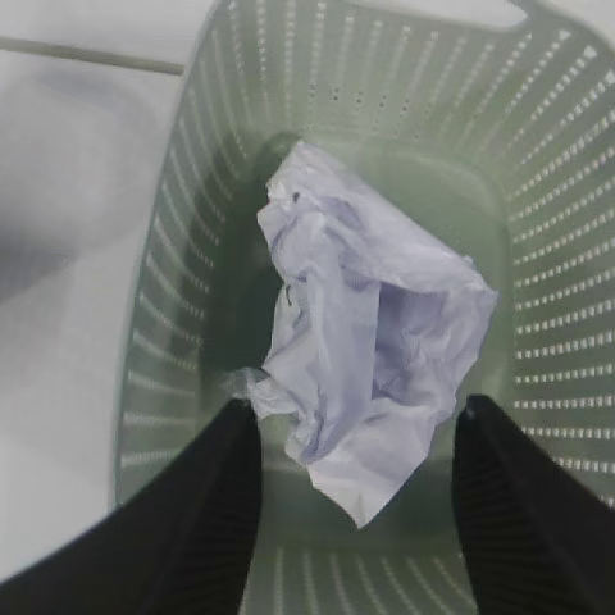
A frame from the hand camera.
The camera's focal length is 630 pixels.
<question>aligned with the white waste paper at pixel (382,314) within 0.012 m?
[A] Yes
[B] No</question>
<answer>[B]</answer>
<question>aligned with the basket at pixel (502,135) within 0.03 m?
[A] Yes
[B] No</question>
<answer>[B]</answer>
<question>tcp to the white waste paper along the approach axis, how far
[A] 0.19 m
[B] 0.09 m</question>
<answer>[B]</answer>
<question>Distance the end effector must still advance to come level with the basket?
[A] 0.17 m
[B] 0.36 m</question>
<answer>[A]</answer>
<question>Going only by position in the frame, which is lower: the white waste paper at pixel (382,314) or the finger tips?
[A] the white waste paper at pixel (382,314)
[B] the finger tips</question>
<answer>[B]</answer>
